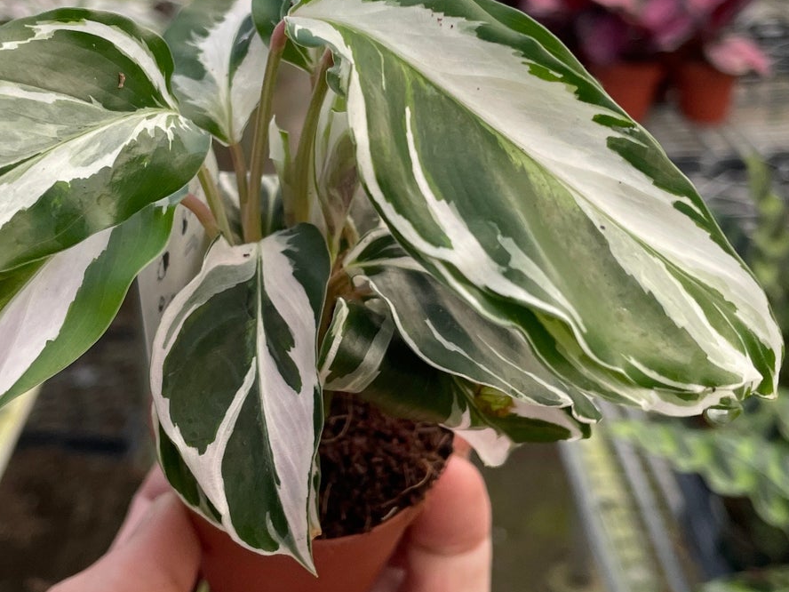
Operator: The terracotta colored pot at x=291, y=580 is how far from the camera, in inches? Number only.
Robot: 14.6
